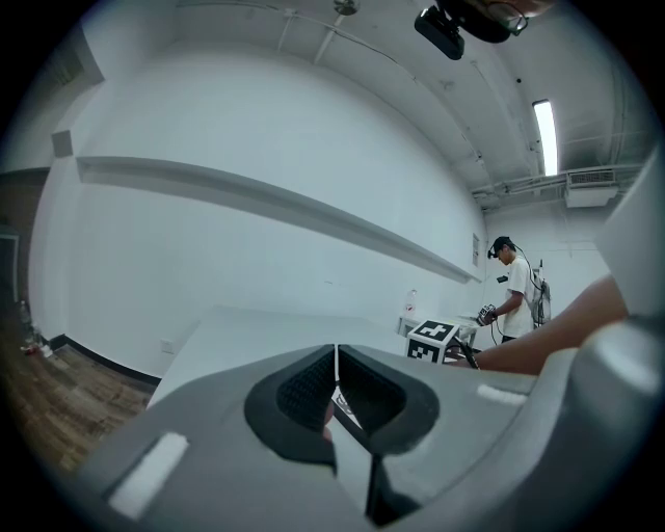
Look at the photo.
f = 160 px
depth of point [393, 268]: 1369 mm
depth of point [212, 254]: 761 mm
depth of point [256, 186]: 799 mm
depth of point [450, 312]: 1953 mm
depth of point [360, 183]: 1035 mm
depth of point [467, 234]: 1938 mm
